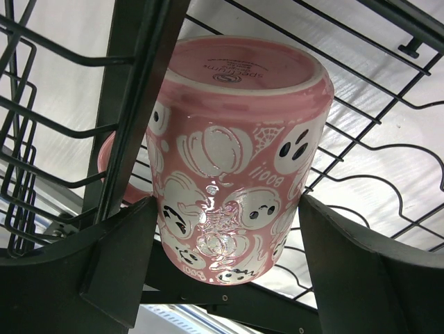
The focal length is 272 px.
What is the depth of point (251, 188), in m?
0.10
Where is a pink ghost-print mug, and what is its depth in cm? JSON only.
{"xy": [236, 139], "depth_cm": 8.9}
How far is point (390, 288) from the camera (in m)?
0.06
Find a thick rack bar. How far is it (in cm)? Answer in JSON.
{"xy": [139, 105], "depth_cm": 7.3}
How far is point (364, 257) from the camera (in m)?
0.07
